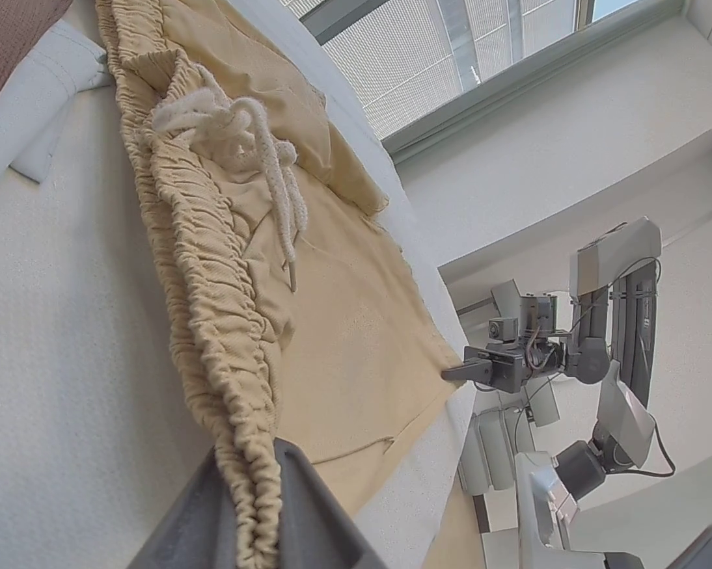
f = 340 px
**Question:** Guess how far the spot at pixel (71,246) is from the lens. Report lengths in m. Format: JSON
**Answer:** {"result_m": 0.076}

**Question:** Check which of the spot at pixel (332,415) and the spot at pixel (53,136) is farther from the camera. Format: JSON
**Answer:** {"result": "spot at pixel (332,415)"}

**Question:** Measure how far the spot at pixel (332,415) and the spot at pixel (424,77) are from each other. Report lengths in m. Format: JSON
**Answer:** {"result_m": 1.995}

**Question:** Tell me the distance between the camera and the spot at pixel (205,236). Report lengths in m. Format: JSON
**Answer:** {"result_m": 0.089}

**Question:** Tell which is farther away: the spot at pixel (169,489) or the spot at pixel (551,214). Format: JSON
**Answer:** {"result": "spot at pixel (551,214)"}

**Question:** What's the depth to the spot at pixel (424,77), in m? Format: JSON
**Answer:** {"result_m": 1.723}

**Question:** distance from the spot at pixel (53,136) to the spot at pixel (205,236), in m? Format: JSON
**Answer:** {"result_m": 0.072}

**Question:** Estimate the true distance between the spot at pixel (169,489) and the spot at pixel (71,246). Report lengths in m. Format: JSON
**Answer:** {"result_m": 0.082}

